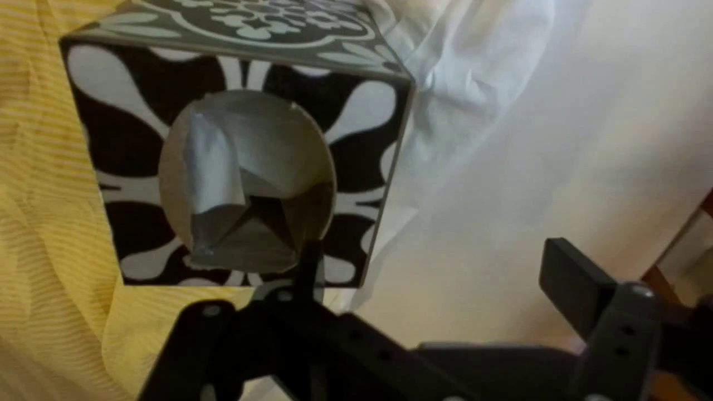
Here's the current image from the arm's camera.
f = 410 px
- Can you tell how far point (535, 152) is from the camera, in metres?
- about 0.269 metres
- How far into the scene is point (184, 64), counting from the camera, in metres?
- about 0.123 metres
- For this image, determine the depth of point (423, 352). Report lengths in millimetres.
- about 96 millimetres
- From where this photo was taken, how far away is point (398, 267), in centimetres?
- about 34.1 centimetres
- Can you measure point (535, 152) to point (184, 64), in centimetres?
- about 22.3 centimetres
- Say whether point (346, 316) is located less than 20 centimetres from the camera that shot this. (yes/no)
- yes
